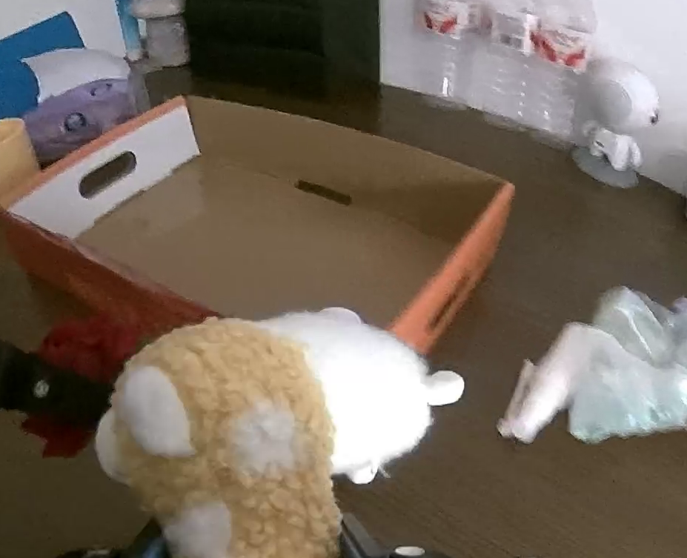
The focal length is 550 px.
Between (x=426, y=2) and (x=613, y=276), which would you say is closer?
(x=613, y=276)

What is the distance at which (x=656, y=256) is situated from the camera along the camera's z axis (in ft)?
1.541

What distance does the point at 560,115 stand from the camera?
0.600m

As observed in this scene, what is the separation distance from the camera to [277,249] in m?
0.435

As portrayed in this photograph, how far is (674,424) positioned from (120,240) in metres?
0.440

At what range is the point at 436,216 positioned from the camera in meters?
0.443

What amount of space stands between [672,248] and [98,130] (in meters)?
0.617

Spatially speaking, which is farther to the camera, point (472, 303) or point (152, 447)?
point (472, 303)

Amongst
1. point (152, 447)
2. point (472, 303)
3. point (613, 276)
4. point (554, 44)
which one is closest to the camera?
point (152, 447)

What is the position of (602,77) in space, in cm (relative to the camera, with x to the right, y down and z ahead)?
(28.2, -22.9, 52.7)

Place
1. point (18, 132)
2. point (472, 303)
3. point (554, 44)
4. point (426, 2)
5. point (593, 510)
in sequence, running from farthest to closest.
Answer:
point (426, 2), point (554, 44), point (18, 132), point (472, 303), point (593, 510)

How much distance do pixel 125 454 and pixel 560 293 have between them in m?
0.376

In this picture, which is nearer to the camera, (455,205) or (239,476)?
(239,476)

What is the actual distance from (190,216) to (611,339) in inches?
13.73

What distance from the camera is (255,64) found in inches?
27.82

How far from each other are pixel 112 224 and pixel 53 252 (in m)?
0.112

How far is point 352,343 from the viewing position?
0.518 ft

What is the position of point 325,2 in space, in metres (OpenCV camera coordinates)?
(-0.008, -0.327, 0.593)

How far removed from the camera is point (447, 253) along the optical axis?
0.437m

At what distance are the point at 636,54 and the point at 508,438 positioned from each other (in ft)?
1.601

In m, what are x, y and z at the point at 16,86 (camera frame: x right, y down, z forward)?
(-0.375, -0.256, 0.559)

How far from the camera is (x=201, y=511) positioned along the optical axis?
105mm

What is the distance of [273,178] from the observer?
51.8cm
